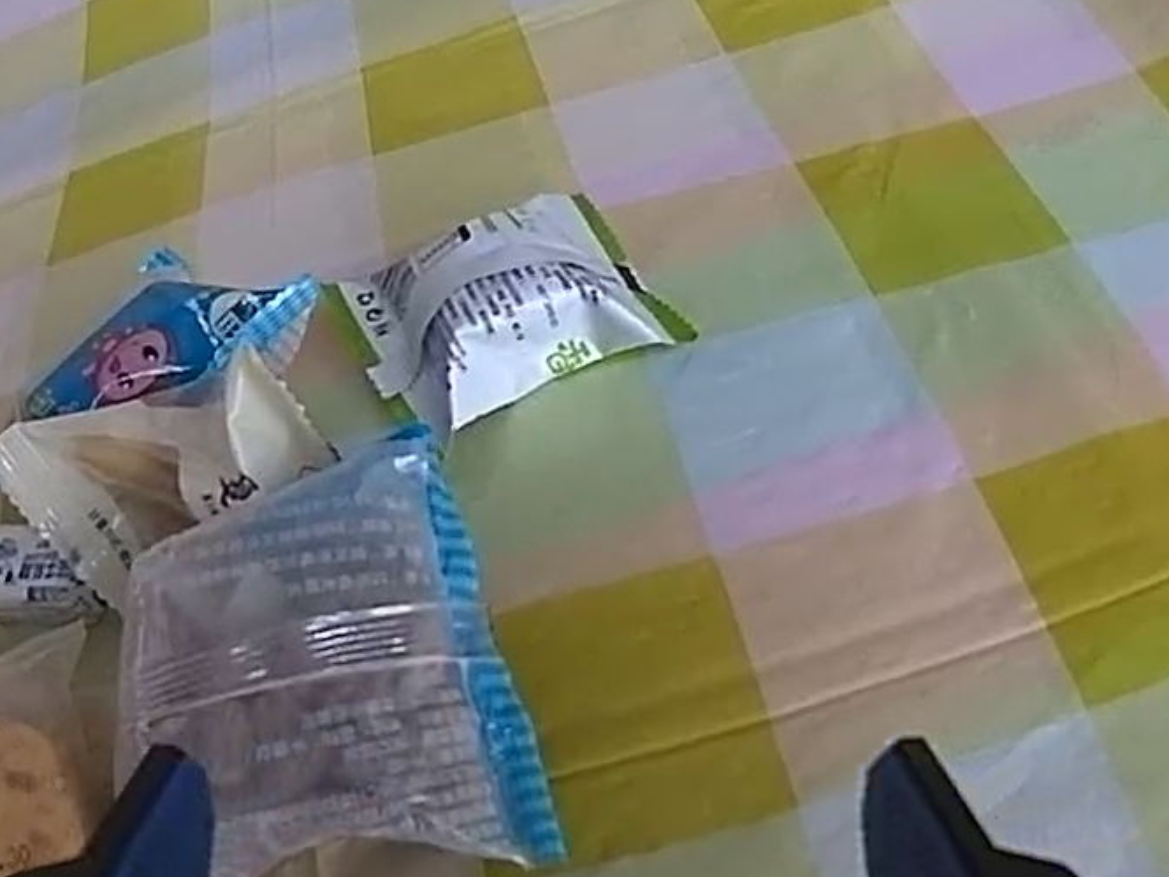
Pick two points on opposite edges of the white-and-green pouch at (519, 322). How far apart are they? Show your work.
Real size ≈ 4.1 cm
Opposite edges: (476, 216), (546, 385)
Size in pixels = √((546 − 476)² + (385 − 216)²) = 183 px
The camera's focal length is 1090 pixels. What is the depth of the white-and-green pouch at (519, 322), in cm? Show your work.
Distance from the camera = focal length × real size ÷ size in pixels = 1090 × 4.1 ÷ 183 = 24.4 cm
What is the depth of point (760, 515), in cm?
21.7
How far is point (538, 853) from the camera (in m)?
0.169
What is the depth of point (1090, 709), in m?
0.178
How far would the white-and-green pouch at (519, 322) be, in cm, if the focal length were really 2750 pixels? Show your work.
Distance from the camera = focal length × real size ÷ size in pixels = 2750 × 4.1 ÷ 183 = 61.6 cm
